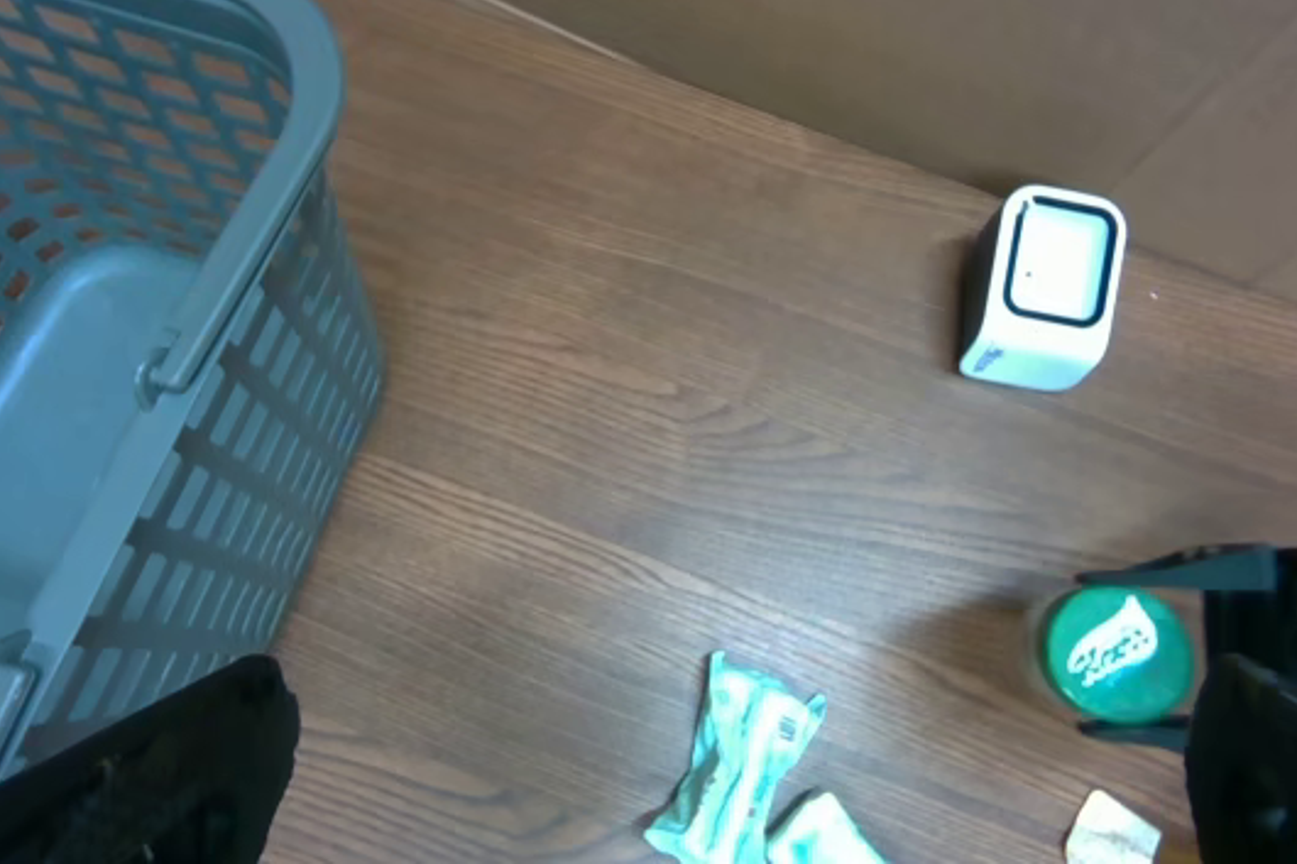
If sunlight bounced off a mirror at the green lid and landed on the pale green packet at (757, 728), which way in the frame would the reflected light travel, left or right? Format: JSON Answer: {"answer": "left"}
Suppose the green lid and the pale green packet at (757, 728) swapped spots. In the image, which side of the green lid would the pale green packet at (757, 728) then be on: right or left? Format: JSON Answer: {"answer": "right"}
